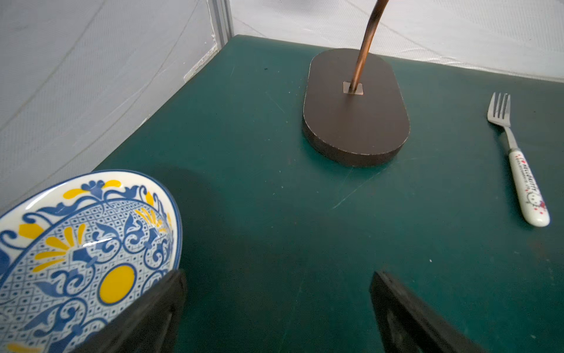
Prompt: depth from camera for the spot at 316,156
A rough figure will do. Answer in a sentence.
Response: It's about 22 centimeters away.

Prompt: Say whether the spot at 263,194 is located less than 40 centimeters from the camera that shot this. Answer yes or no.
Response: Yes

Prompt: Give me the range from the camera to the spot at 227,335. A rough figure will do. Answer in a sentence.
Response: I'd estimate 13 centimeters.

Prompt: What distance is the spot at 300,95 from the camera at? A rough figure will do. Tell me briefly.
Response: Roughly 29 centimeters from the viewpoint.

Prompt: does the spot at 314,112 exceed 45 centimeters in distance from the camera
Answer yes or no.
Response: No

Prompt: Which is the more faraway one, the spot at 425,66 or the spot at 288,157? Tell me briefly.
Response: The spot at 425,66, I'd say.

